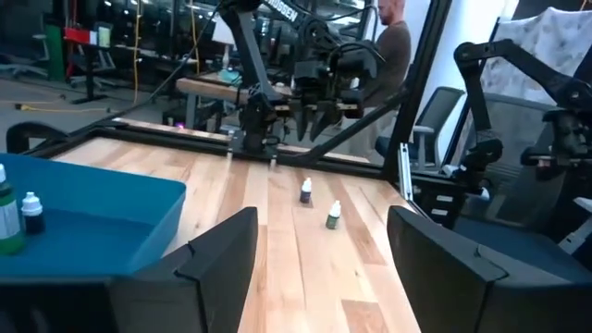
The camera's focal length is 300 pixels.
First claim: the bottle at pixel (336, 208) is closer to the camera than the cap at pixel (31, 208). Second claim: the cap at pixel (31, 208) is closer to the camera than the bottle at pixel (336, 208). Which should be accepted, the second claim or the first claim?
the second claim
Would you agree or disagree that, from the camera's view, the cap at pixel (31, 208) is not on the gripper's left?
disagree
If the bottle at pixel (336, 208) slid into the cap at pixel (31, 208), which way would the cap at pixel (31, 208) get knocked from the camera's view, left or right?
left
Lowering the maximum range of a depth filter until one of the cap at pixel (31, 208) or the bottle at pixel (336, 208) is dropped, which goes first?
the bottle
